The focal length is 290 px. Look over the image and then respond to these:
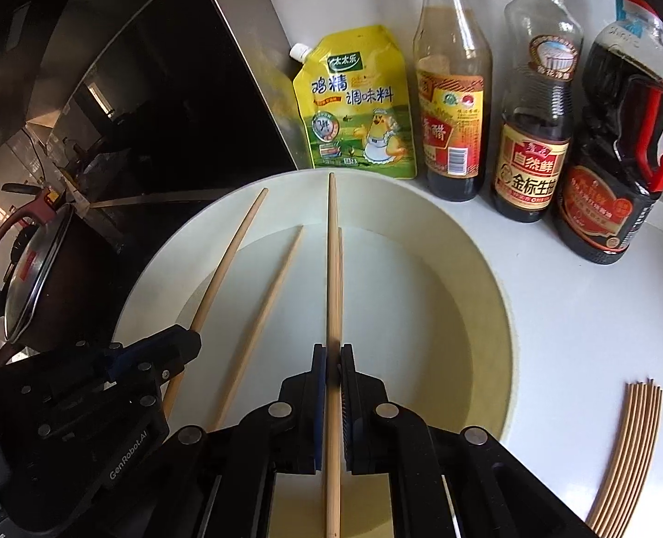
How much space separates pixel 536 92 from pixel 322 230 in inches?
8.75

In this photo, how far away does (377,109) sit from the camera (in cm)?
26.0

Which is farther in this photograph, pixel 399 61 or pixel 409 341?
pixel 399 61

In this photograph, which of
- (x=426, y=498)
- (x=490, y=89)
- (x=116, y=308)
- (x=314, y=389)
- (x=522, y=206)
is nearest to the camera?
(x=426, y=498)

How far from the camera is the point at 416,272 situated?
0.21 metres

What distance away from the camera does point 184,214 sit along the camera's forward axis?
40.3 centimetres

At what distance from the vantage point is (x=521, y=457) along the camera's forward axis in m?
0.13

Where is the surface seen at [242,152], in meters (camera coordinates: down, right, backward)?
(-0.139, -0.105, -0.307)

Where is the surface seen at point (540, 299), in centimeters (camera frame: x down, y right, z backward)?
(2.2, 17.7, -19.2)

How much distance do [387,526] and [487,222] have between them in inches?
10.53

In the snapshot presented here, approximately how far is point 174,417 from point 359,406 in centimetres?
20.4

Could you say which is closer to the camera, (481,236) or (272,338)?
(272,338)

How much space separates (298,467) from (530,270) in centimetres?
24.3

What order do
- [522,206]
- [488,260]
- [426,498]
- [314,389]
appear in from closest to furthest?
[426,498] < [314,389] < [488,260] < [522,206]

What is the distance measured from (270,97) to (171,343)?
0.24 m

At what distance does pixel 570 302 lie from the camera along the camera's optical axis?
0.594 ft

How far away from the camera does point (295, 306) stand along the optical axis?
223 mm

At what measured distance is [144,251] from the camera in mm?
354

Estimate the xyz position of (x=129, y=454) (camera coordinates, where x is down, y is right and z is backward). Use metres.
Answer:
(0.059, -0.066, -0.060)

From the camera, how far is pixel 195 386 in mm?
206

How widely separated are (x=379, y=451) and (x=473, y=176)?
0.25 m

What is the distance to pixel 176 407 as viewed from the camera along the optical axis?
7.83 inches

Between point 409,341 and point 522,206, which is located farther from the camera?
point 522,206
